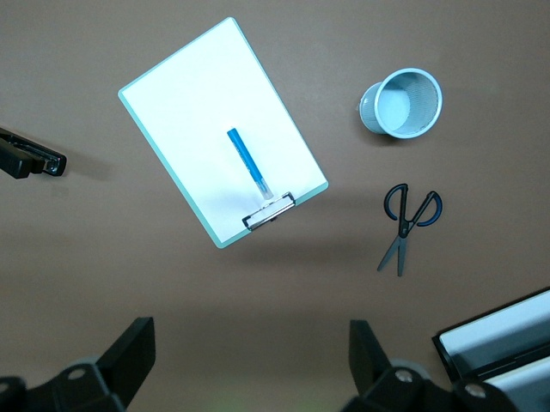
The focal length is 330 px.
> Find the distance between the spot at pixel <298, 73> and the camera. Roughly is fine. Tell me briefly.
The depth is 526 millimetres.
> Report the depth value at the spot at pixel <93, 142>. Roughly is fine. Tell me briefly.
Around 552 millimetres.
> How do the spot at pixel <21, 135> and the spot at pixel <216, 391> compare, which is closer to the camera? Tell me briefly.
It looks like the spot at pixel <21, 135> is nearer.
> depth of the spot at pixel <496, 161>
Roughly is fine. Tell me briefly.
Its depth is about 546 millimetres.
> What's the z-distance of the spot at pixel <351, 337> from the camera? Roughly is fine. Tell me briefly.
Close to 144 millimetres.
